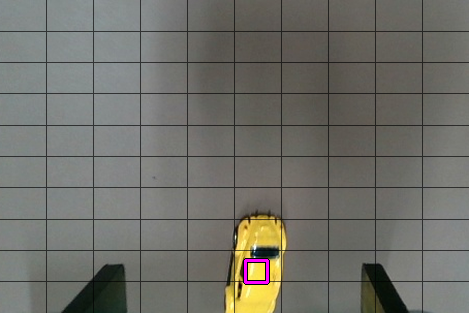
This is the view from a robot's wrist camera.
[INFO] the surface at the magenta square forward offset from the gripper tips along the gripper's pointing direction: 0.170 m.
